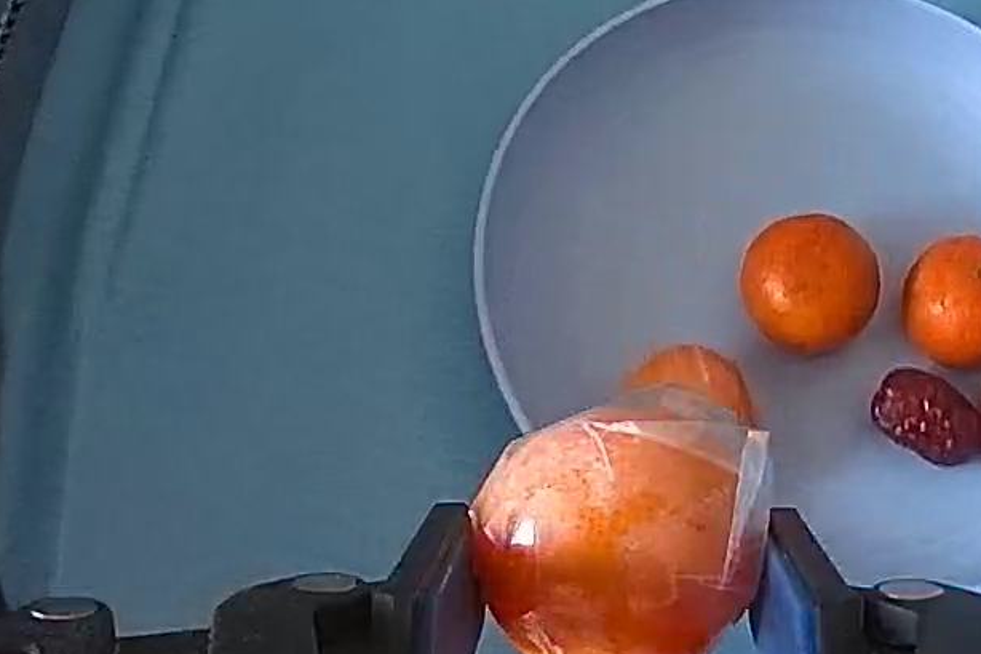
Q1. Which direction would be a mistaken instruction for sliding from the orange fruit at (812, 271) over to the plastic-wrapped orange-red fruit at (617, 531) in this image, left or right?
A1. Right

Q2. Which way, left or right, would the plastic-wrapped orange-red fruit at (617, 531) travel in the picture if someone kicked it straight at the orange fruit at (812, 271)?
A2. Right

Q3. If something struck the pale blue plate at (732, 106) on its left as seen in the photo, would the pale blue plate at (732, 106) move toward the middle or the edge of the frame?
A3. The edge

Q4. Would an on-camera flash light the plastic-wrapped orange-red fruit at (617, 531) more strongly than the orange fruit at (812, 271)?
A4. Yes

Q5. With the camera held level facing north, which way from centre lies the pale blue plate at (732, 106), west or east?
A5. East

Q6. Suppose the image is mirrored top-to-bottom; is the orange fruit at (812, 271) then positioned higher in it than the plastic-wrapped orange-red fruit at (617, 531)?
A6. No

